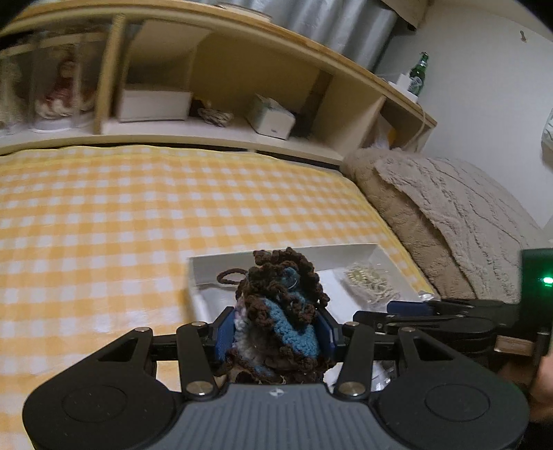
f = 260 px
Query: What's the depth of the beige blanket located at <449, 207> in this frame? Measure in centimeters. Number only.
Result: 48.5
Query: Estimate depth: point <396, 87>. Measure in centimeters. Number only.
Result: 65.3
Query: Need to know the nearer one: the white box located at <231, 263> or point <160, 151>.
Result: white box located at <231, 263>
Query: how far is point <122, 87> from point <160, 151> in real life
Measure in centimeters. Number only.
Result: 20.7
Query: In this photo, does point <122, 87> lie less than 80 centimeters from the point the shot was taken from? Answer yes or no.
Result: Yes.
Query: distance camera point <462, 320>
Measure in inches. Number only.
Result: 6.6
